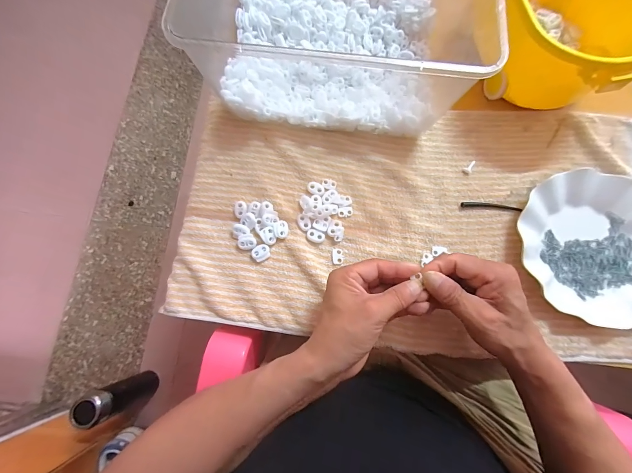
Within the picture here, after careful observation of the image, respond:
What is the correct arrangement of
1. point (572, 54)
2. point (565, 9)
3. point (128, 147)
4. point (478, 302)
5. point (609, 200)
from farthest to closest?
point (128, 147)
point (565, 9)
point (609, 200)
point (572, 54)
point (478, 302)

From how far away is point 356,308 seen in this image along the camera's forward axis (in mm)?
255

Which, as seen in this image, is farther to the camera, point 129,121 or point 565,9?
point 129,121

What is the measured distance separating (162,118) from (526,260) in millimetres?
1086

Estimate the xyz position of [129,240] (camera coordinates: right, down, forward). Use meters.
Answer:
(-0.562, 0.012, 0.863)

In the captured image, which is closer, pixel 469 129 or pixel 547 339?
pixel 547 339

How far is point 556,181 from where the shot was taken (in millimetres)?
350

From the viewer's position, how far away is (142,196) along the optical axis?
2.961ft

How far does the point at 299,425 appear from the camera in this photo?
28.6 cm

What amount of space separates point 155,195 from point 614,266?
1.051 m

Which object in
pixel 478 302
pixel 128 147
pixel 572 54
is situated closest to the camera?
pixel 478 302

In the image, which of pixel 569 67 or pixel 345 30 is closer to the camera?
pixel 569 67

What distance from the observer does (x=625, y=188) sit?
350 mm

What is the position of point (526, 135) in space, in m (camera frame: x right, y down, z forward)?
(0.286, -0.137, 0.388)

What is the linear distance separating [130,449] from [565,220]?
1.750ft

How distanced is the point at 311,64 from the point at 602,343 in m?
0.498

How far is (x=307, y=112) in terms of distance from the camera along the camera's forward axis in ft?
1.200

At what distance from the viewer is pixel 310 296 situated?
0.340 m

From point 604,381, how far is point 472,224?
928mm

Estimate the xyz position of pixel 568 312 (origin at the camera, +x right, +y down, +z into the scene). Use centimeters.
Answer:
(28.2, 8.5, 31.9)

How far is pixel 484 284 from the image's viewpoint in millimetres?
262

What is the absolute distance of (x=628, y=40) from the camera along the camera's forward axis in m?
0.349

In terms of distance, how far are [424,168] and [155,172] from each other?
2.863 feet
